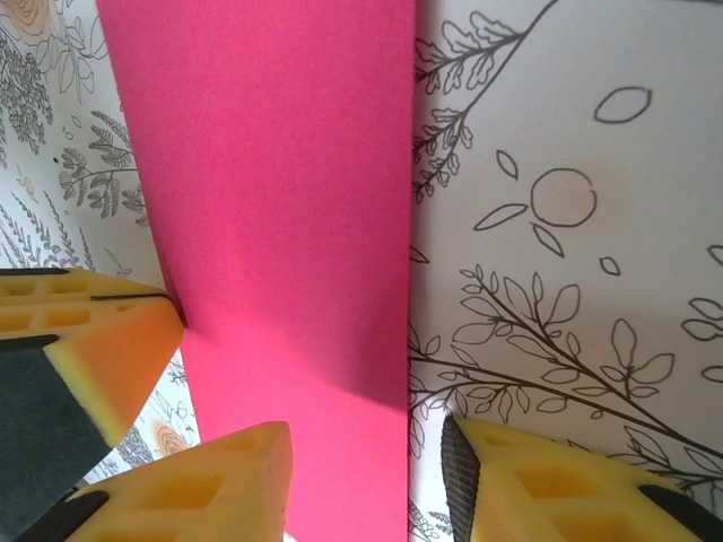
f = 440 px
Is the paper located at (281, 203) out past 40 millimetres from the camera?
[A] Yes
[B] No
[A] Yes
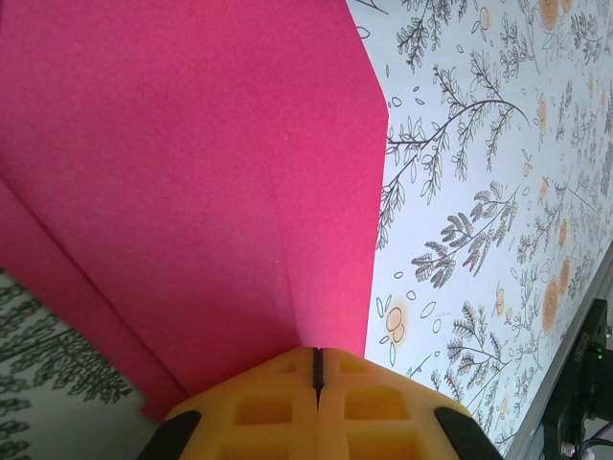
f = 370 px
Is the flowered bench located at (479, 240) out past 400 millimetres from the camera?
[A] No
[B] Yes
[A] No
